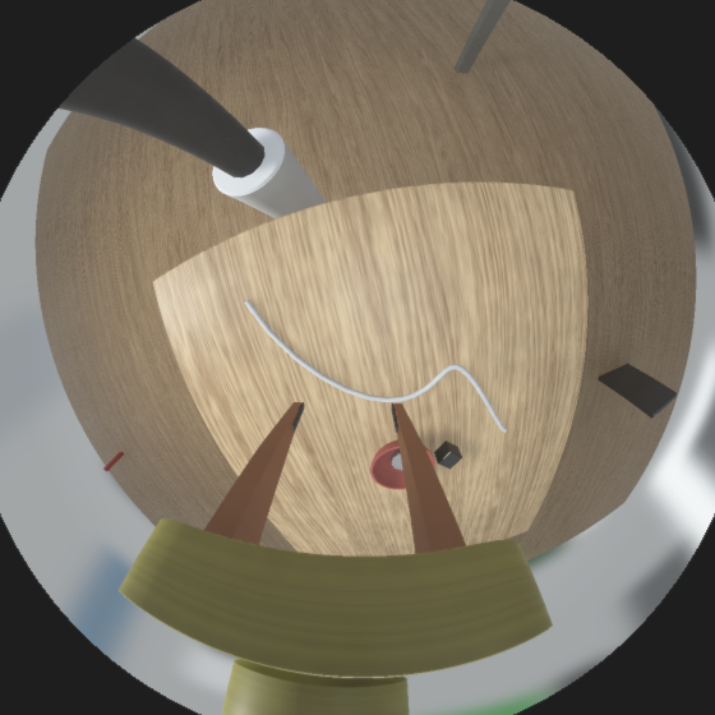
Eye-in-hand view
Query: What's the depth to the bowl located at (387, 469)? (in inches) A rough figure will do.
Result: ~12 in
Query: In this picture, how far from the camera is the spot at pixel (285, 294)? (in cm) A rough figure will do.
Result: ~25 cm
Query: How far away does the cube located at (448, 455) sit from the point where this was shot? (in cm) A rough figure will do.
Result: ~28 cm
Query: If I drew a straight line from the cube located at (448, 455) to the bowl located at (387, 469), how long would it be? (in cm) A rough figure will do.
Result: ~9 cm
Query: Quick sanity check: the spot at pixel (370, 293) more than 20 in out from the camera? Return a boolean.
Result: false
